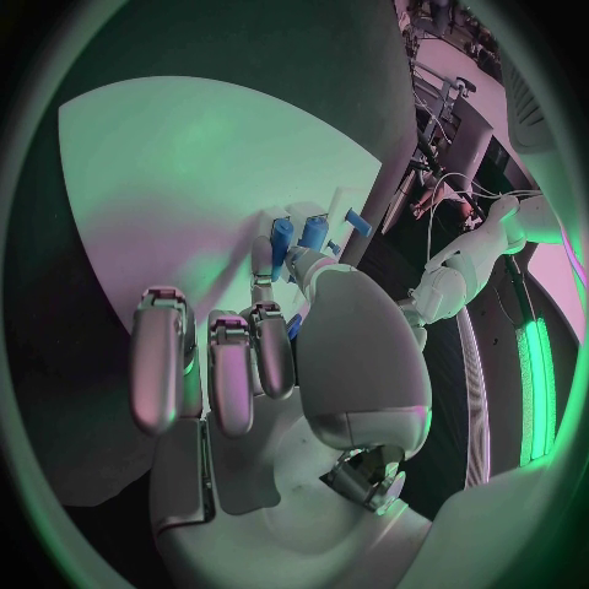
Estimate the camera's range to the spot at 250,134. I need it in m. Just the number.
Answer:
0.074
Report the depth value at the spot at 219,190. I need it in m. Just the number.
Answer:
0.082
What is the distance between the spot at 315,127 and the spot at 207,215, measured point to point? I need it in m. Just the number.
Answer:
0.096
